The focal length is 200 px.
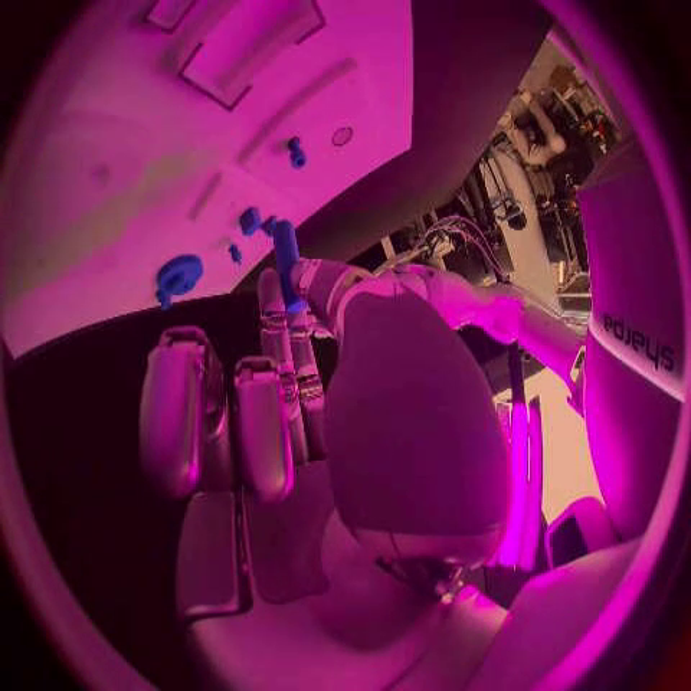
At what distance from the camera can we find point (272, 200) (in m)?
0.191

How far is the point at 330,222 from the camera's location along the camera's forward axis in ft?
1.115

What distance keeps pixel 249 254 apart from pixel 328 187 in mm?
149

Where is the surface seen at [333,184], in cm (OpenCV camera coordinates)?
(-1.1, -17.1, 22.6)

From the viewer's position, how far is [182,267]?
0.579ft

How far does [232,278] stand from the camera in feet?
1.053

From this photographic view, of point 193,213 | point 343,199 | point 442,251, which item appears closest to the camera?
point 193,213

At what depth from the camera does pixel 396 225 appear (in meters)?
0.562

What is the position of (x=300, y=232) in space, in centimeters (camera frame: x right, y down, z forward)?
(-7.2, -15.7, 31.1)

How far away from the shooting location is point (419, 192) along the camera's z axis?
38.8cm

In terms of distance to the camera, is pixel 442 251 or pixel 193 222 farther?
pixel 442 251

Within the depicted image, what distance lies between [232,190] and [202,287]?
0.609 feet

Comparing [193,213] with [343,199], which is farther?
[343,199]

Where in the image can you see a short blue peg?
(284,252)

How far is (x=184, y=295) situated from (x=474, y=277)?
158.3cm

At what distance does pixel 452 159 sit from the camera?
11.10 inches

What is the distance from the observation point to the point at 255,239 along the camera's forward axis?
24.7 centimetres

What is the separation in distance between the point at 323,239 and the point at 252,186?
0.843 feet
